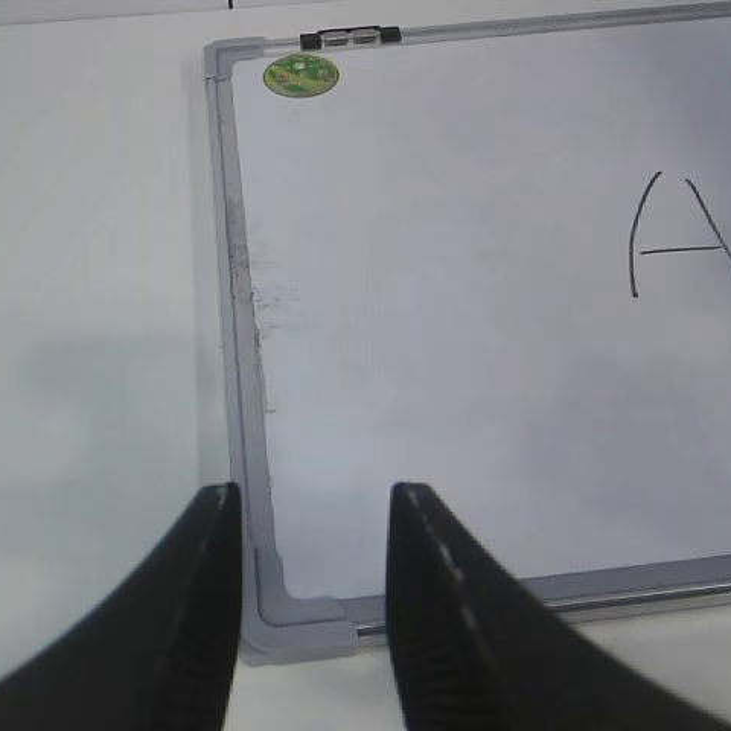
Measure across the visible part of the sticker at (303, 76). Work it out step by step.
Real size ≈ 5.1 cm
Edges: (264, 76), (338, 76)
Size in the image = 338 - 264 = 74 px
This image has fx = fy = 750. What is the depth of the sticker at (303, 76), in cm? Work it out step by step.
Distance from the camera = focal length × real size / size in the image = 750 × 5.1 / 74 = 51.7 cm
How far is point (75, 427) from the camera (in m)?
0.353
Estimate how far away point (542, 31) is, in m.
0.534
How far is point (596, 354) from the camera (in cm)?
36.5
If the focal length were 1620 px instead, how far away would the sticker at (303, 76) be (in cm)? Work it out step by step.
Distance from the camera = focal length × real size / size in the image = 1620 × 5.1 / 74 = 111.6 cm
